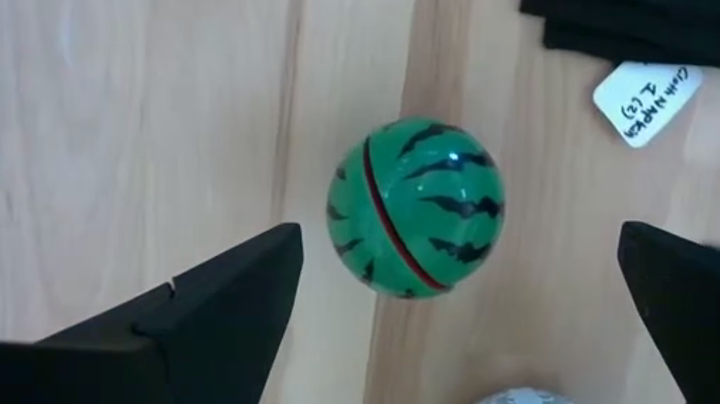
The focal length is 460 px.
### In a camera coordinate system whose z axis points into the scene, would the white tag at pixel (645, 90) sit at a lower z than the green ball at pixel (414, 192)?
no

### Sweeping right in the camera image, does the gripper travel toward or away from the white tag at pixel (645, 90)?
toward

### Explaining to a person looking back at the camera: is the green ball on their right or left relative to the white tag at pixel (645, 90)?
right

